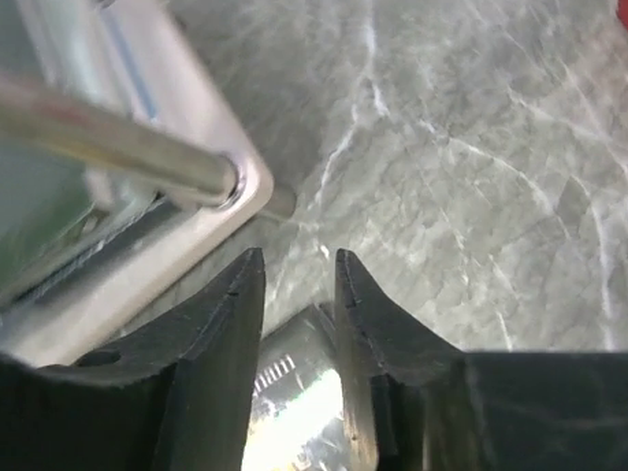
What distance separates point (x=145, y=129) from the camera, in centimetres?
20.8 centimetres.

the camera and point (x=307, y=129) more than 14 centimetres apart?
Yes.

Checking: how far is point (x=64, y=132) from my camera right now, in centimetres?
17.5 centimetres.

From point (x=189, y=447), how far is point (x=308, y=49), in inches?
11.8 inches.

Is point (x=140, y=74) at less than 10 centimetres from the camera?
No.

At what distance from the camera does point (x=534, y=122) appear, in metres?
0.272 metres.

